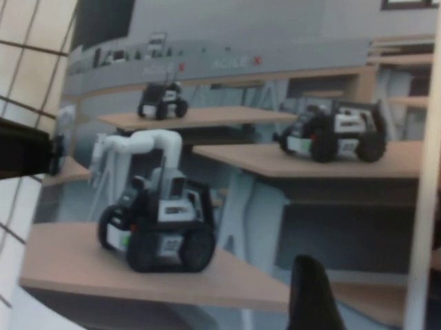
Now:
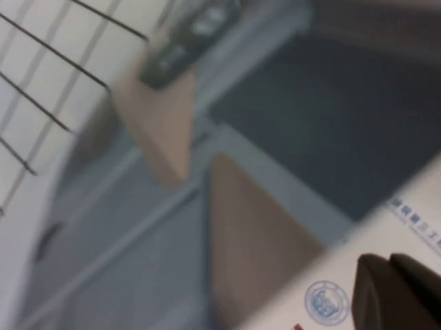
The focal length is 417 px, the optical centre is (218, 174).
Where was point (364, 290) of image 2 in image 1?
on the gripper
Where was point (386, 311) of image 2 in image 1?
on the gripper
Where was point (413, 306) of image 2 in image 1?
on the gripper
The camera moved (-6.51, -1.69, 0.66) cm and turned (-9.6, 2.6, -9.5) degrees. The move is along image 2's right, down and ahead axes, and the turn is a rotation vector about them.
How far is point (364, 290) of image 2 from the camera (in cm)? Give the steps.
In image 1: it moves with the camera, so can't triangulate
Depth ≈ 10.9 cm
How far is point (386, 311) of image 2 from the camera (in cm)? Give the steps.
In image 1: it moves with the camera, so can't triangulate
Depth ≈ 8.6 cm
